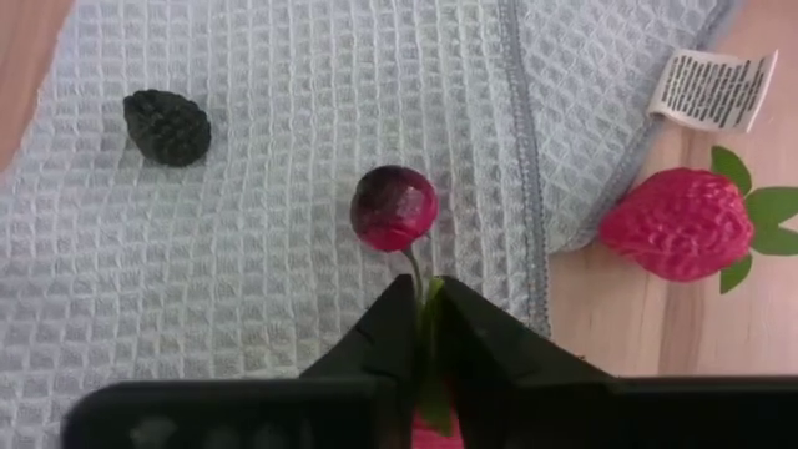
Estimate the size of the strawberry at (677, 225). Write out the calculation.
Real size ≈ 2.9 cm
Opposite edges: (644, 182), (713, 272)
Size in pixels = sqrt((713 - 644)^2 + (272 - 182)^2) = 113 px
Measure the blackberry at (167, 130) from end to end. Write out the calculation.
Real size ≈ 2.2 cm
Opposite edges: (167, 91), (167, 165)
Size in pixels = 165 - 91 = 74 px
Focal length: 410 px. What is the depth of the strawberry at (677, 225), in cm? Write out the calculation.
Depth = focal length * real size / size in pixels = 410 * 2.9 / 113 = 10.5 cm
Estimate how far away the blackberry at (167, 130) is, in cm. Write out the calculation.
Depth = focal length * real size / size in pixels = 410 * 2.2 / 74 = 12.2 cm
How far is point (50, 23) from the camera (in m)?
0.149
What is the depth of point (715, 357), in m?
0.122
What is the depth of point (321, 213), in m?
0.123
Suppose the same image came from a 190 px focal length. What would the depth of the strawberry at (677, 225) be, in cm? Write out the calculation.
Depth = focal length * real size / size in pixels = 190 * 2.9 / 113 = 4.9 cm
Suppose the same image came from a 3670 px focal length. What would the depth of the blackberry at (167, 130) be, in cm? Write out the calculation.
Depth = focal length * real size / size in pixels = 3670 * 2.2 / 74 = 109.1 cm
